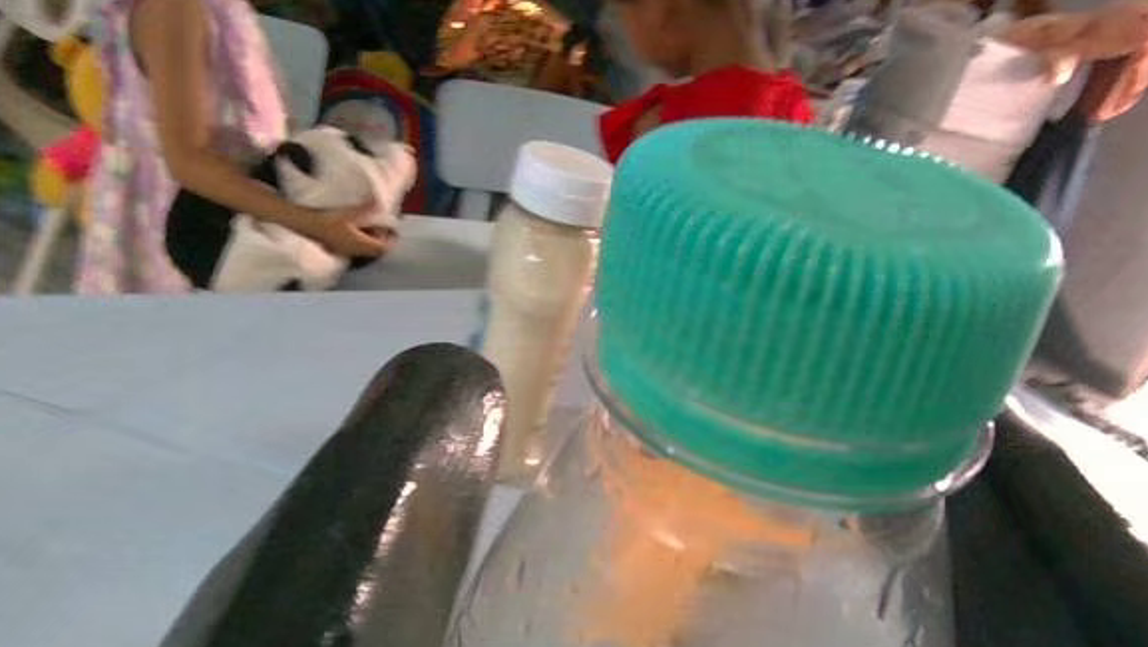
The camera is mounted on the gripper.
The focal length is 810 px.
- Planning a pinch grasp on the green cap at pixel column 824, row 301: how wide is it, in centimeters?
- ~3.4 cm
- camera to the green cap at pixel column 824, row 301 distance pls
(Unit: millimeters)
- ~55 mm
